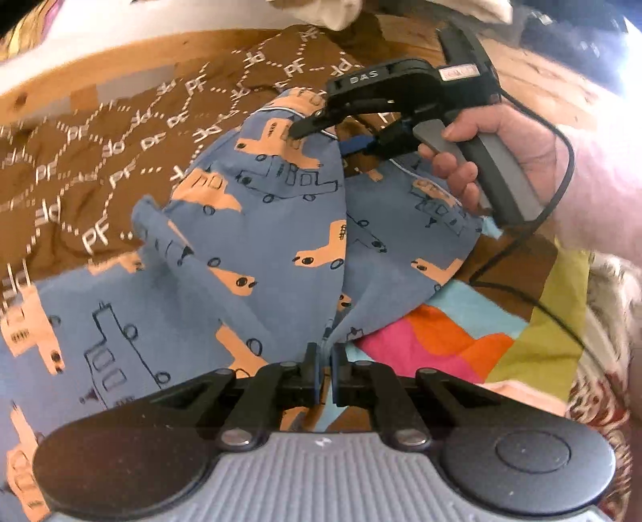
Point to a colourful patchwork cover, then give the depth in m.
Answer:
[461, 333], 0.187 m

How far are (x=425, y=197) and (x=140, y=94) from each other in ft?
1.224

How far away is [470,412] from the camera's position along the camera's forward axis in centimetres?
6.6

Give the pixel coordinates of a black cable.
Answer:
(533, 224)

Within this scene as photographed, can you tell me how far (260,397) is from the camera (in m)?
0.077

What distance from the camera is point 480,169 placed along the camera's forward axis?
0.601 feet

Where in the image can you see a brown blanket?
(100, 160)

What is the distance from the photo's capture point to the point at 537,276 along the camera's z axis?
22.4cm

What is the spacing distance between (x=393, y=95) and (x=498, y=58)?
382 millimetres

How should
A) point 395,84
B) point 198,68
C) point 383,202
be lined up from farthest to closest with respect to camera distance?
point 198,68 → point 383,202 → point 395,84

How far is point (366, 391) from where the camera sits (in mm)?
91

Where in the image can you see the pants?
[249,224]

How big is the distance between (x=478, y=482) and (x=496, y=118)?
21.7cm

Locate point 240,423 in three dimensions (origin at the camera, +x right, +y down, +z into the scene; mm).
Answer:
(-21, 36, 65)

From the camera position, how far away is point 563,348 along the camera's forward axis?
0.579ft

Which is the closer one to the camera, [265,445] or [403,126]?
[265,445]

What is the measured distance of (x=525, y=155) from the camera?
0.165 meters

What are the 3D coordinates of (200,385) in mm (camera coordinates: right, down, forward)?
(-39, 34, 84)

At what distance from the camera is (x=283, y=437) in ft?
0.197

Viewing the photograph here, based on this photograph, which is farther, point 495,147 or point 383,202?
point 383,202

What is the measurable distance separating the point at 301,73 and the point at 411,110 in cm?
18.5
